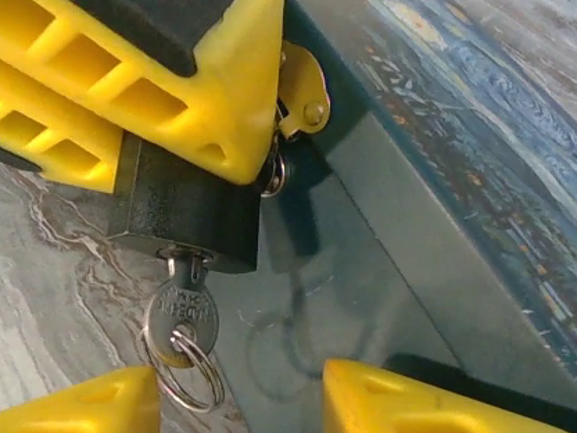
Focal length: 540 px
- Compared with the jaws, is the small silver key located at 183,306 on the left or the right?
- Left
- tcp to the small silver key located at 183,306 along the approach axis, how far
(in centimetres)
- 0.8cm
